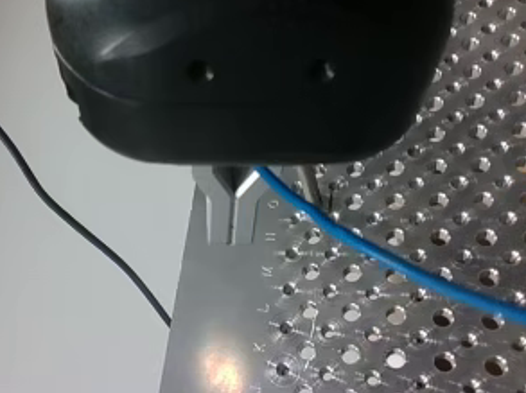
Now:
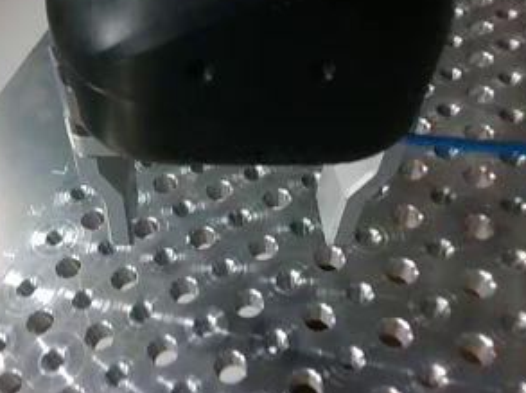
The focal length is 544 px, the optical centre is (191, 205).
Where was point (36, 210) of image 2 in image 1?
[260, 347]
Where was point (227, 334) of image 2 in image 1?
out of view
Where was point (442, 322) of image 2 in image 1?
out of view
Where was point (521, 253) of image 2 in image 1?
out of view
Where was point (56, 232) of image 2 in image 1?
[283, 364]
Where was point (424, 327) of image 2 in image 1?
out of view
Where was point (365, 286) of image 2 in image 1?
out of view
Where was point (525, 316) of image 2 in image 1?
out of view
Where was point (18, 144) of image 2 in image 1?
[222, 288]
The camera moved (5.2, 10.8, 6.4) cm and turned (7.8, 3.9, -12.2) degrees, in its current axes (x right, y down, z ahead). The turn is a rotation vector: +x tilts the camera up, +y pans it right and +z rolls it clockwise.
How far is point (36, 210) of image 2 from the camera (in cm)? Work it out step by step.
Match in image 1: (260, 347)
Lens distortion: small
Without the rotation = (260, 347) rotated by (-7.8, -3.9, 12.2) degrees = (184, 436)
Disparity in y = 436 - 210 = 226 px
Pixels from centre = 436 - 205 = 231 px
Depth = (focal length * move down - pixels from centre * move ahead) / disparity = (544 * 10.8 - 231 * 6.4) / 226 = (5875.2 - 1478.4) / 226 = 4396.8 / 226 = 19.5 cm
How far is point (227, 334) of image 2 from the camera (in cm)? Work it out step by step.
Match in image 1: out of view, so can't triangulate
Depth ≈ 15.5 cm
